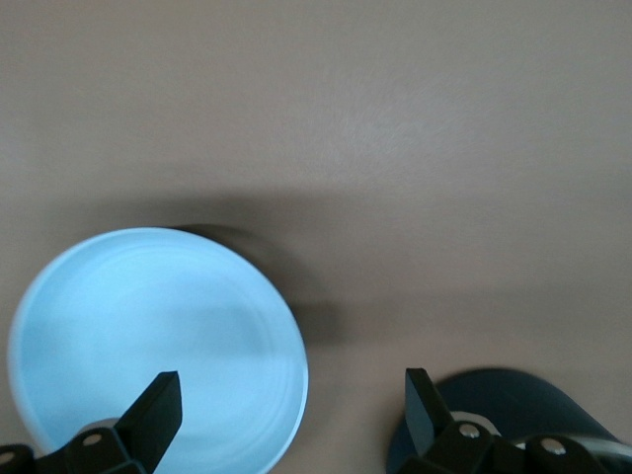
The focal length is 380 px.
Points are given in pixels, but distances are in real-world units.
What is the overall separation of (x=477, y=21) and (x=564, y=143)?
0.323 ft

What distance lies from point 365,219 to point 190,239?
0.383ft

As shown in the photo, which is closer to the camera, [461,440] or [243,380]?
[461,440]

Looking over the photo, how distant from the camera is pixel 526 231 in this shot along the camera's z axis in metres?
0.264

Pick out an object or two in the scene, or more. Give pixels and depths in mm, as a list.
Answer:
- blue plate (158, 337): 268 mm

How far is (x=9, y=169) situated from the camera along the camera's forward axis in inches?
9.89

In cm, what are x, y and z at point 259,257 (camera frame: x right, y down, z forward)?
(-4.1, 1.3, 26.7)

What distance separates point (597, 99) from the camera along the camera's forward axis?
0.247 meters

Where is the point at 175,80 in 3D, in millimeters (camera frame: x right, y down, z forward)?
(-92, -102, 244)

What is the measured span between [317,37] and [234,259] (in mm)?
151

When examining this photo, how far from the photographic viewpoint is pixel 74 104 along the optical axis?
0.245 meters

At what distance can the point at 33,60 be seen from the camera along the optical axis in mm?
240

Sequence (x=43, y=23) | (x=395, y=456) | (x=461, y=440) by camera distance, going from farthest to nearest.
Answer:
1. (x=395, y=456)
2. (x=43, y=23)
3. (x=461, y=440)

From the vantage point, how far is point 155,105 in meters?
0.247

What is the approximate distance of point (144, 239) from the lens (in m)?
0.244

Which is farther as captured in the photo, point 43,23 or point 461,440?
point 43,23

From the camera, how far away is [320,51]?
0.791 feet

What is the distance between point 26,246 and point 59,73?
11.8cm
